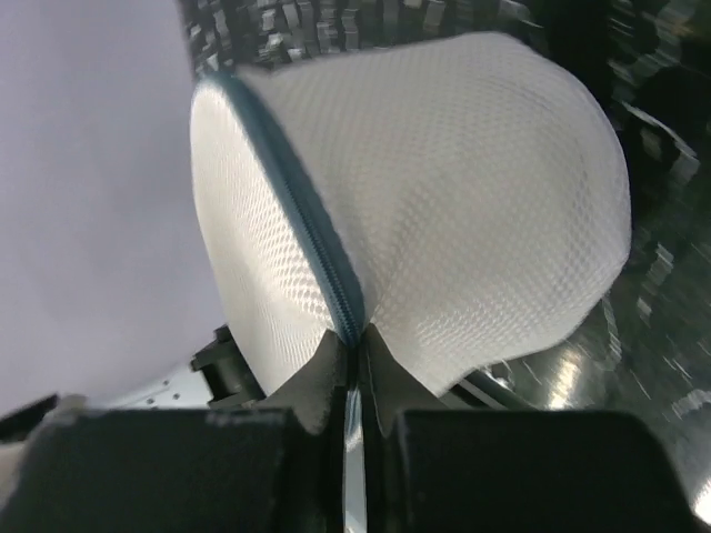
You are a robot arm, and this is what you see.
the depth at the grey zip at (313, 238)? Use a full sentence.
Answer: Seen from the camera, the grey zip at (313, 238) lies at a depth of 12.3 cm.
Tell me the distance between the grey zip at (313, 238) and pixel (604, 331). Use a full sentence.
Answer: The real-world distance between the grey zip at (313, 238) and pixel (604, 331) is approximately 20.8 cm.
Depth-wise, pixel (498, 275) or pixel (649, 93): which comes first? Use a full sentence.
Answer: Of pixel (498, 275) and pixel (649, 93), the lower depth value goes to pixel (498, 275).
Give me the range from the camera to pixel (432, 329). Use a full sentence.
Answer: In camera coordinates, pixel (432, 329) has a depth of 15.7 cm.
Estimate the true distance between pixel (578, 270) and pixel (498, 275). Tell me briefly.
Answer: Straight-line distance, pixel (578, 270) to pixel (498, 275): 4.3 cm.
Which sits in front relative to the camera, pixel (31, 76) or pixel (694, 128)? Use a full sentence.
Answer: In the comparison between pixel (31, 76) and pixel (694, 128), the closer to the camera is pixel (694, 128).
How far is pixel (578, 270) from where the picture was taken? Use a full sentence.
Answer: The camera is separated from pixel (578, 270) by 18.1 cm.
